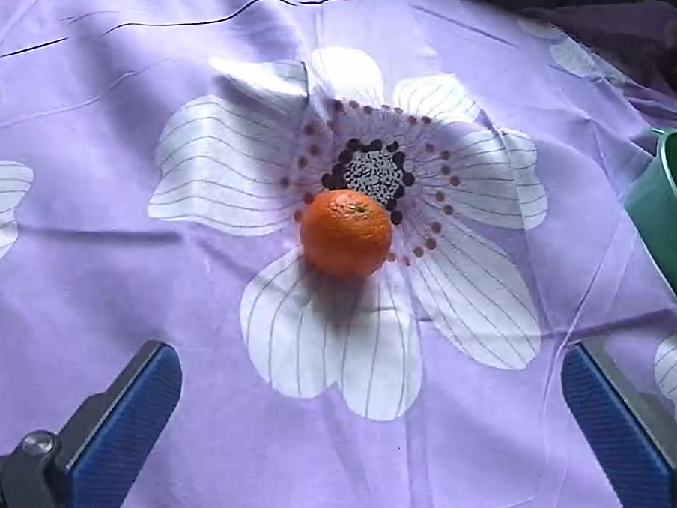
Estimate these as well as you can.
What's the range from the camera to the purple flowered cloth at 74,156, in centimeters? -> 19.1 cm
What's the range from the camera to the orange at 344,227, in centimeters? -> 19.9 cm
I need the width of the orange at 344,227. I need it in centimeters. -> 4.1 cm
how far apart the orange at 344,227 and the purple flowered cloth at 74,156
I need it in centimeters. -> 14.1 cm
